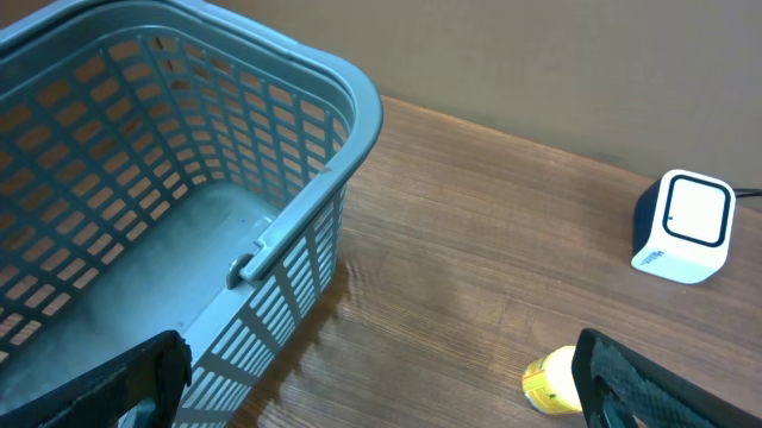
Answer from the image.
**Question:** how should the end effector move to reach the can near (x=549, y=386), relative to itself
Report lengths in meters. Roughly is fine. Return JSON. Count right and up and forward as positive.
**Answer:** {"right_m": 0.17, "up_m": -0.25, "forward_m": 0.19}

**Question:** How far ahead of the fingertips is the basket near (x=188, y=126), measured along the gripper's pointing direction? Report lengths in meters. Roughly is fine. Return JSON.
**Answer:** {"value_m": 0.37}

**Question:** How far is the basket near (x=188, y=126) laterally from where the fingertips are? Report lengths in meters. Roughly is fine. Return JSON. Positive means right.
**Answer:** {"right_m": -0.22}

